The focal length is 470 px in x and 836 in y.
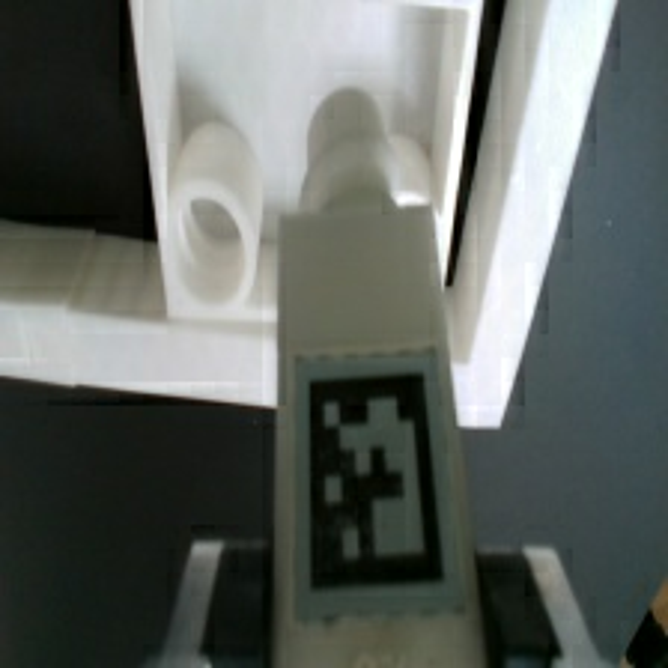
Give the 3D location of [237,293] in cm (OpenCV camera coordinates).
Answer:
(-3.7, -0.7, 17.0)

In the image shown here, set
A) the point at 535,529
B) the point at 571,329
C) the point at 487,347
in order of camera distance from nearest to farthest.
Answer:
the point at 487,347
the point at 571,329
the point at 535,529

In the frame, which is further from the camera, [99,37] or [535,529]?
[535,529]

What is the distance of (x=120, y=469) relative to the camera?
24.0cm

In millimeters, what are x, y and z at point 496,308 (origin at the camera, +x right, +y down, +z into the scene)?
(59, -4, 178)

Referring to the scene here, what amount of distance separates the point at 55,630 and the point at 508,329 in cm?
28.1

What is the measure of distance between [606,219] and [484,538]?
11.9 centimetres

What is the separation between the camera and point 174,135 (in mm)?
165

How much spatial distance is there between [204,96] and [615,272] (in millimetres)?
176

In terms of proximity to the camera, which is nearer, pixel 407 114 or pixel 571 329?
pixel 407 114

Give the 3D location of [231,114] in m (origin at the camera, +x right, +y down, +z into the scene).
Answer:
(-0.040, -0.045, 0.175)

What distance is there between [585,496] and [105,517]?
25.8 centimetres

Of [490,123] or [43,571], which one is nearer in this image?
[490,123]

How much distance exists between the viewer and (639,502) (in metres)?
0.258

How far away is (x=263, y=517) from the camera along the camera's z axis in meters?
0.256

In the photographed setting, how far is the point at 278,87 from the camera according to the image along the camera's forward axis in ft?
0.566

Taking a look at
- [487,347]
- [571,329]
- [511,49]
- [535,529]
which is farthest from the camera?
[535,529]

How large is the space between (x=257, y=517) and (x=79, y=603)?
117 mm

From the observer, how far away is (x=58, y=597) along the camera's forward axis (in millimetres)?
277

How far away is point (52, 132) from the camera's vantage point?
6.99 inches

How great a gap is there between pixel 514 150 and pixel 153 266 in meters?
0.136

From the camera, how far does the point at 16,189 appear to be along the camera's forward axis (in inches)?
7.29

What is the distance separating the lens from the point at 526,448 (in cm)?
24.2
